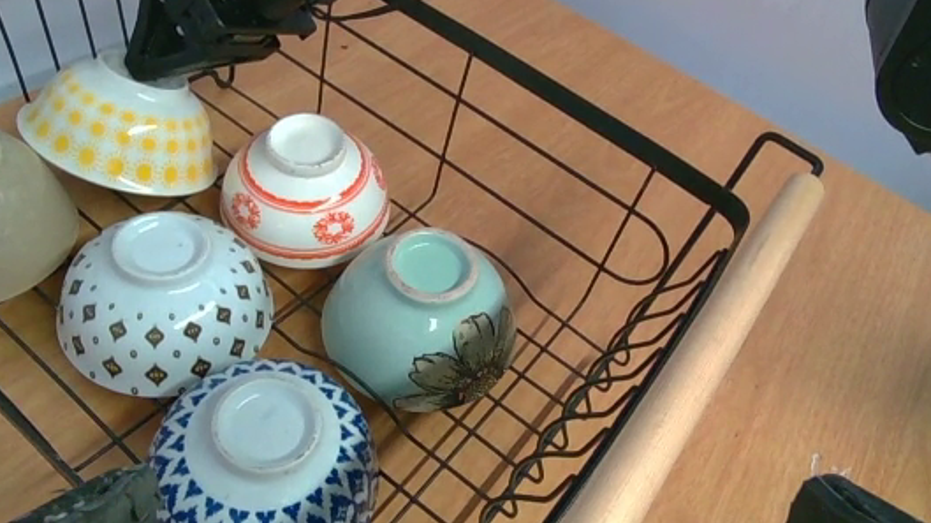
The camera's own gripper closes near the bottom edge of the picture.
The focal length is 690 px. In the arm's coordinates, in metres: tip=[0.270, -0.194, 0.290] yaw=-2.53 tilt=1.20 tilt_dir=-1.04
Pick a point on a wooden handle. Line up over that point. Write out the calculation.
Wooden handle: pixel (687, 414)
Where the gripper would land: below the picture
Gap right in the picture ≈ 0.087 m
Gap up in the picture ≈ 0.075 m
Picture right, in the arm's axes = (cos(yaw), sin(yaw)) = (cos(-2.53), sin(-2.53)) = (-0.819, -0.574)
Picture up, in the arm's axes = (-sin(yaw), cos(yaw)) = (0.574, -0.819)
Move = gap right × picture right + gap up × picture up = 0.087 × (-0.819, -0.574) + 0.075 × (0.574, -0.819) = (-0.028, -0.111) m
Goal = tip + move = (0.270, -0.194) + (-0.028, -0.111) = (0.242, -0.305) m
Length of the move = √((-0.028)² + (-0.111)²) = 0.114 m
Lined up to begin with (within 0.02 m)? 0.114 ≥ 0.02, so no
